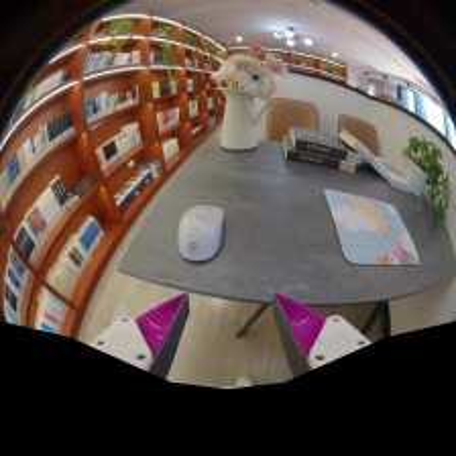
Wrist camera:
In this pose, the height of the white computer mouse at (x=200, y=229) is 0.042 metres.
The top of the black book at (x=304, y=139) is 0.068 metres above the table.
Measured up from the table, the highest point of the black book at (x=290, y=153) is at 0.033 metres.
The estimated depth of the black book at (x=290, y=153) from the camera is 0.468 metres.
